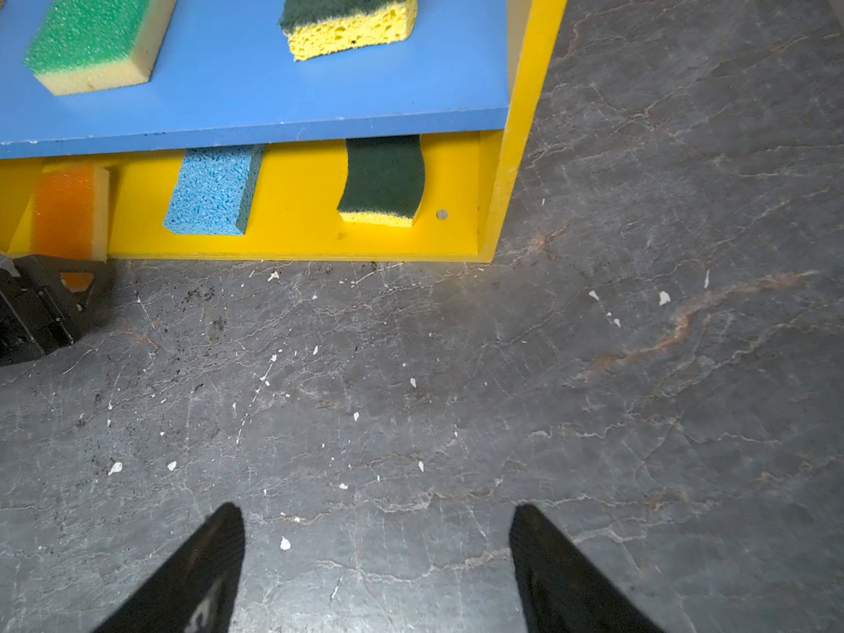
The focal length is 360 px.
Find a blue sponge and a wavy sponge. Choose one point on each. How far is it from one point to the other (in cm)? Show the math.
Blue sponge: at (211, 201), depth ~ 32.9 cm
Wavy sponge: at (324, 27), depth ~ 17.9 cm
Gap in the image plane ~ 13.1 cm
Depth gap = 32.9 - 17.9 = 15.0 cm
Distance = sqrt(gap in the image plane**2 + depth gap**2) = sqrt(13.1**2 + 15.0**2) = 19.9 cm
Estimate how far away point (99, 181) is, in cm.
36.0
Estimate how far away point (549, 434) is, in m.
0.249
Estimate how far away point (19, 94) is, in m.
0.233
